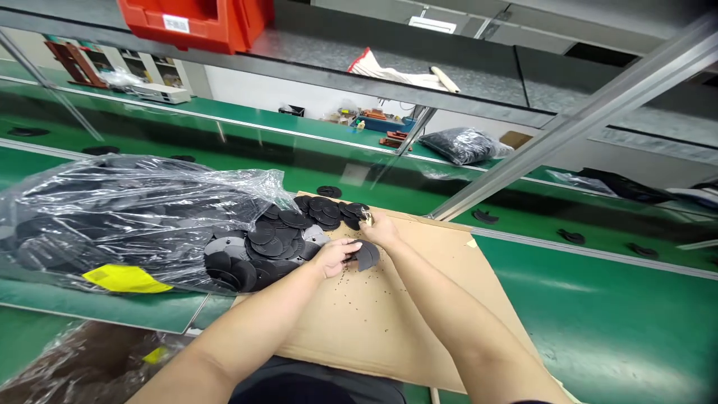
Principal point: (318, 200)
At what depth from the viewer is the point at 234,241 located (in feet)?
1.13

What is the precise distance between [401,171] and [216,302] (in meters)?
2.12

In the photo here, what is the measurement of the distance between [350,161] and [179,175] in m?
1.53

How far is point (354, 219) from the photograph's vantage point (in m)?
0.51

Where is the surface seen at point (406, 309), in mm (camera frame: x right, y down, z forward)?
(171, 280, 342)

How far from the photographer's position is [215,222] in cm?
32.6

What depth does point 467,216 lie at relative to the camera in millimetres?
638

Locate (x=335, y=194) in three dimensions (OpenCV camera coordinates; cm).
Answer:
(5.7, -3.1, 60.3)

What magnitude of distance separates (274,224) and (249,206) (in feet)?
0.26

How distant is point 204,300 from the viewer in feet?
1.00

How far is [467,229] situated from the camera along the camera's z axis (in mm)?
545

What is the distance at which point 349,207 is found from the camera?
52.8cm

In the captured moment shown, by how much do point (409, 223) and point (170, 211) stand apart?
0.58 m

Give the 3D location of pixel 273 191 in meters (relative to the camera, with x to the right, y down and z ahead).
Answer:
(-0.095, -0.026, 0.366)

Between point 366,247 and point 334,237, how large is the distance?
4.10 inches

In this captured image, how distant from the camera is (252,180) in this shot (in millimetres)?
354

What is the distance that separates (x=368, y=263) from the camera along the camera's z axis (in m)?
0.34
